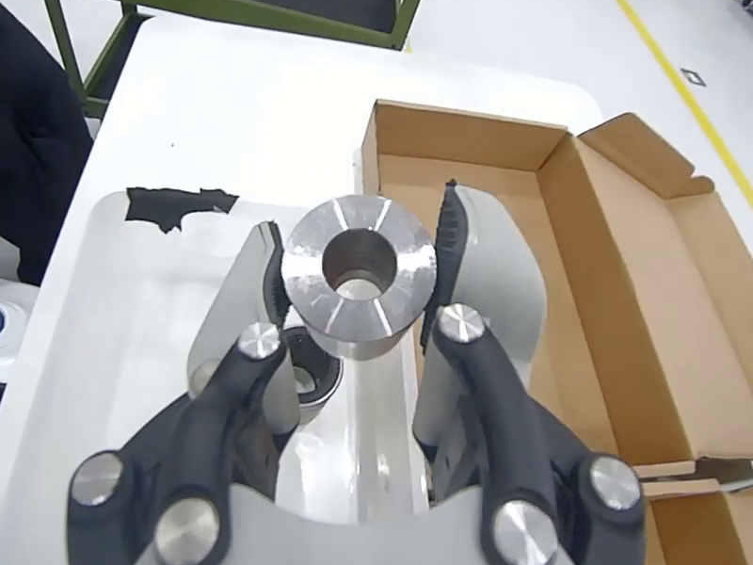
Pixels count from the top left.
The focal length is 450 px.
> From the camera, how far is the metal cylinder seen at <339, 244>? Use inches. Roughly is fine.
The depth is 5 inches.
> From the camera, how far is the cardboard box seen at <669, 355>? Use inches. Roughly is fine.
The depth is 14 inches.
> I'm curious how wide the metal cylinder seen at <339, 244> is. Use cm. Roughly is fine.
About 4 centimetres, judging by the image.
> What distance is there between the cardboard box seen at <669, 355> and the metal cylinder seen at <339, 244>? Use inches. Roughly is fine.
Best guess: 14 inches.
